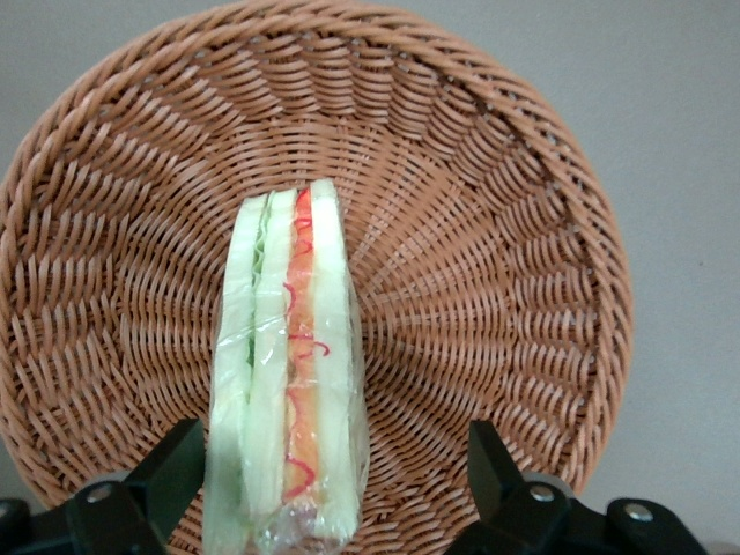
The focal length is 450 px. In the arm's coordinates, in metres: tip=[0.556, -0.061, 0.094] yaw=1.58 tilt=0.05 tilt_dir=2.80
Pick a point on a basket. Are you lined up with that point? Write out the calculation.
Basket: pixel (497, 231)
Spot straight below the gripper: (339, 427)
Error right in the picture ≈ 0.080 m
Error up in the picture ≈ 0.069 m
Picture right, in the arm's axes = (cos(yaw), sin(yaw)) = (cos(1.58), sin(1.58)) = (-0.009, 1.000)
Picture up, in the arm's axes = (-sin(yaw), cos(yaw)) = (-1.000, -0.009)
Move = error right · picture right + error up · picture up = 0.080 · (-0.009, 1.000) + 0.069 · (-1.000, -0.009) = (-0.070, 0.079) m
Goal = tip + move = (0.556, -0.061) + (-0.070, 0.079) = (0.486, 0.018) m
Length of the move = √((-0.070)² + 0.079²) = 0.106 m
Lined up (within 0.02 m)? 0.106 ≥ 0.02, so no
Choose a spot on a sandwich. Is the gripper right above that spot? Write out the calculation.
Sandwich: pixel (290, 370)
Spot straight below the gripper: (339, 427)
Error right in the picture ≈ -0.017 m
Error up in the picture ≈ 0.024 m
Picture right, in the arm's axes = (cos(yaw), sin(yaw)) = (cos(1.58), sin(1.58)) = (-0.009, 1.000)
Picture up, in the arm's axes = (-sin(yaw), cos(yaw)) = (-1.000, -0.009)
Move = error right · picture right + error up · picture up = -0.017 · (-0.009, 1.000) + 0.024 · (-1.000, -0.009) = (-0.024, -0.017) m
Goal = tip + move = (0.556, -0.061) + (-0.024, -0.017) = (0.532, -0.078) m
Length of the move = √((-0.024)² + (-0.017)²) = 0.029 m
Lined up (within 0.02 m)? 0.029 ≥ 0.02, so no
